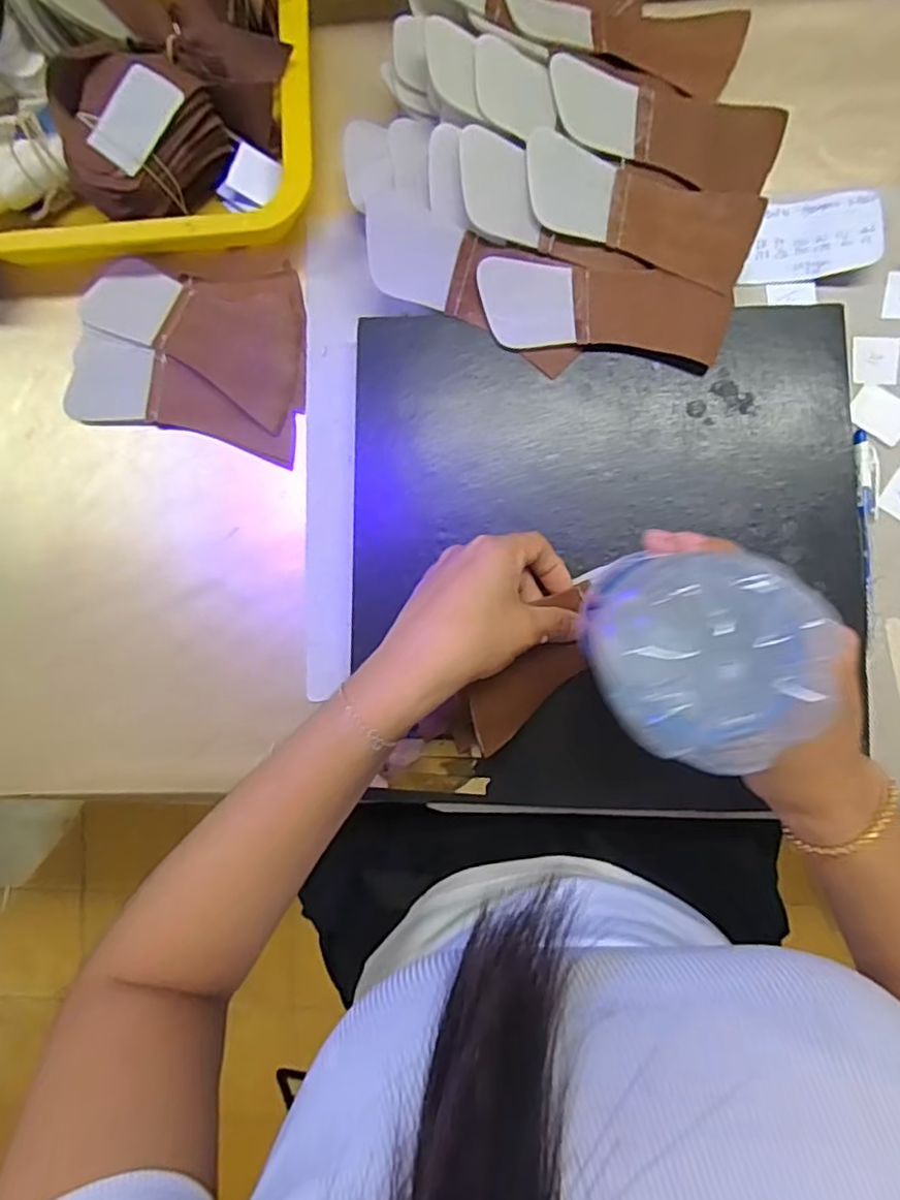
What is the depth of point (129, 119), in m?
0.366
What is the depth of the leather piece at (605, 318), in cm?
38.1
